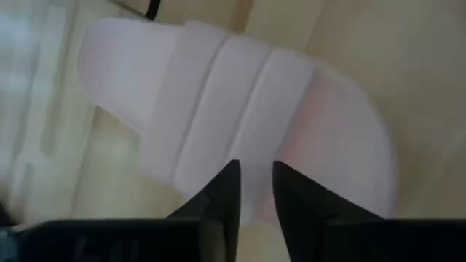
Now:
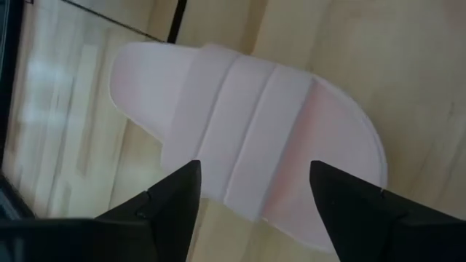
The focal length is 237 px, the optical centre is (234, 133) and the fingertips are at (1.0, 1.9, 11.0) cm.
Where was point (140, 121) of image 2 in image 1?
[113, 109]
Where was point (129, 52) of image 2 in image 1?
[100, 28]
